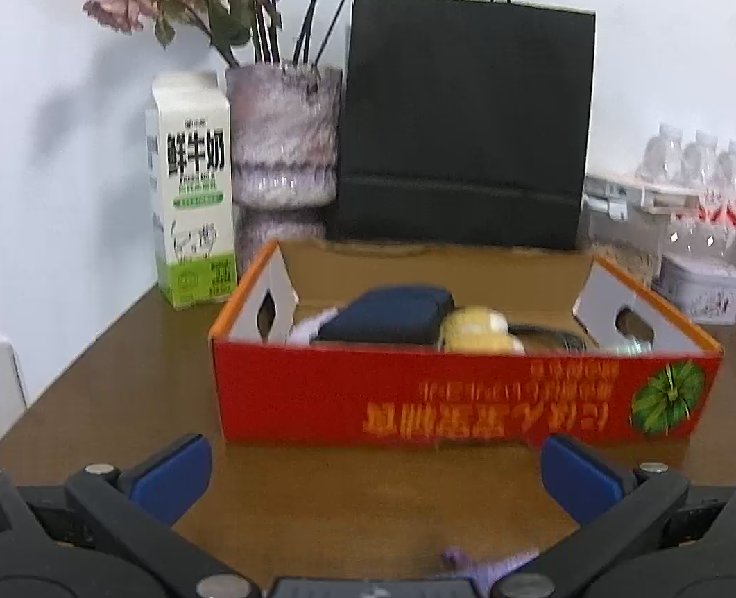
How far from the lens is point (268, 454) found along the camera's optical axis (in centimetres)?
29.7

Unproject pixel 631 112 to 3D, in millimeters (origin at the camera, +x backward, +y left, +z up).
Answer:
(-583, -343, 245)

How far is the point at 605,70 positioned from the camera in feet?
1.860

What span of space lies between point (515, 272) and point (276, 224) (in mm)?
250

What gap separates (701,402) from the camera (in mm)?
299

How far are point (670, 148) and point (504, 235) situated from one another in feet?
0.941

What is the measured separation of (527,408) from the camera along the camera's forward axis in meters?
0.295

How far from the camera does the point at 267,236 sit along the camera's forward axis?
1.768 ft

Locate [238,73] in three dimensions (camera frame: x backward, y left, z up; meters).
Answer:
(-0.476, 0.131, 0.227)

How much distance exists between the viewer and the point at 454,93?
489 millimetres

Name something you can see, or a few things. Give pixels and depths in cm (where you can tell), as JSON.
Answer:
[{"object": "dark blue case", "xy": [390, 316], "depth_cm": 31.6}, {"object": "black paper bag", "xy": [467, 118], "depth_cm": 49.6}, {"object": "milk carton", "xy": [189, 195], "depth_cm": 47.4}, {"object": "purple scrap", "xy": [485, 576]}, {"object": "yellow plush toy", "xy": [477, 330], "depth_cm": 34.2}]

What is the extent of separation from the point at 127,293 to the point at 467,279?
0.479m

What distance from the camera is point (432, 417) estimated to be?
11.67 inches

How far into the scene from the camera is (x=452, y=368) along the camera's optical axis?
284 mm

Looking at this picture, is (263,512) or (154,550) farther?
(263,512)

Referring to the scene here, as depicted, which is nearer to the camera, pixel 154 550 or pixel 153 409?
pixel 154 550

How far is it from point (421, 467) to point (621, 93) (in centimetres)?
55.0

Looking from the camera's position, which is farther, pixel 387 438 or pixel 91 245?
pixel 91 245
